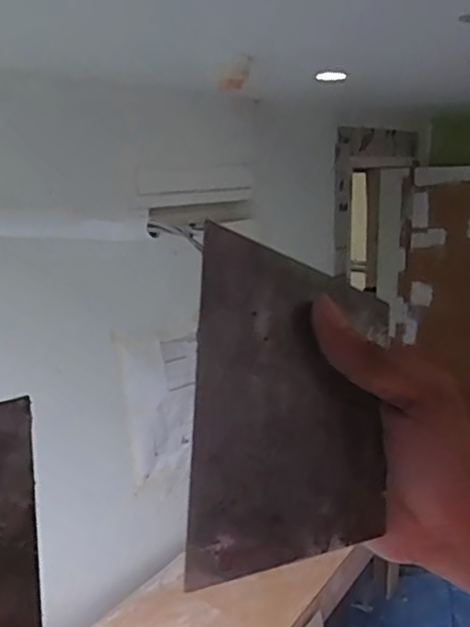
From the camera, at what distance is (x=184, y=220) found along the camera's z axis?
2183 millimetres

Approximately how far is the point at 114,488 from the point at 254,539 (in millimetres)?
1855

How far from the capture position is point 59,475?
6.350ft

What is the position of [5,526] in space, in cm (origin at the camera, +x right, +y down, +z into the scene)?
(-8.4, 7.9, 22.4)

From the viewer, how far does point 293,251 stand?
277.4cm

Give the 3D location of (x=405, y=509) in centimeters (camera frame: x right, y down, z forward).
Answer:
(7.8, 8.9, 26.3)

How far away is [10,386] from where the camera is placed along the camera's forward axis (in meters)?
1.855

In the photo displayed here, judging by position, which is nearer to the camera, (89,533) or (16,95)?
(16,95)

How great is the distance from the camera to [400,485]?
0.261 m

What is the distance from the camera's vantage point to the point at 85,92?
6.354 ft

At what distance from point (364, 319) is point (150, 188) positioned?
192.8 centimetres

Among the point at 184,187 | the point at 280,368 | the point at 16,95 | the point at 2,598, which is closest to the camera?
the point at 2,598

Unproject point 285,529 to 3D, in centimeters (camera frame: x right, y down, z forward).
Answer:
(2.1, 9.0, 24.5)

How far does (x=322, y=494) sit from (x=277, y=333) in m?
0.073

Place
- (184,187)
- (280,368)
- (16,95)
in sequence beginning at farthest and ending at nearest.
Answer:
(184,187) → (16,95) → (280,368)

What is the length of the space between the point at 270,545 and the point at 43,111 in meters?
1.824

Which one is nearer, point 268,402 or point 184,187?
point 268,402

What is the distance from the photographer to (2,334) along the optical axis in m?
1.814

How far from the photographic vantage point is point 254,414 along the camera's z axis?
0.248 m

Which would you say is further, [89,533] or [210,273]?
[89,533]

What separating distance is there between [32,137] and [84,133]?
0.689 ft

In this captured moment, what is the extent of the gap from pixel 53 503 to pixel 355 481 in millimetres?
1892

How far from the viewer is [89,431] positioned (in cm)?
193.8
